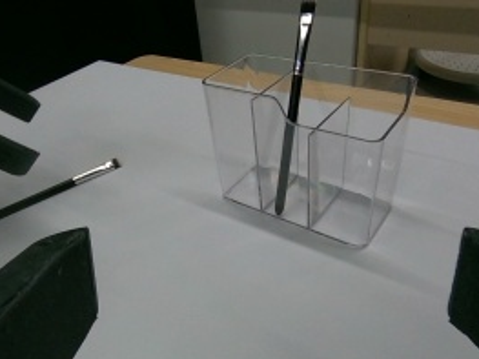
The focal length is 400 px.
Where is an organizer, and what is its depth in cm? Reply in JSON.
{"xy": [361, 172], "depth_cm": 23.4}
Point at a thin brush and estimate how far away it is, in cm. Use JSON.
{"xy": [299, 66], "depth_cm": 27.5}
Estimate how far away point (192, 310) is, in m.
0.251
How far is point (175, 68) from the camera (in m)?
0.648
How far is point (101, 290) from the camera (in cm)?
27.2
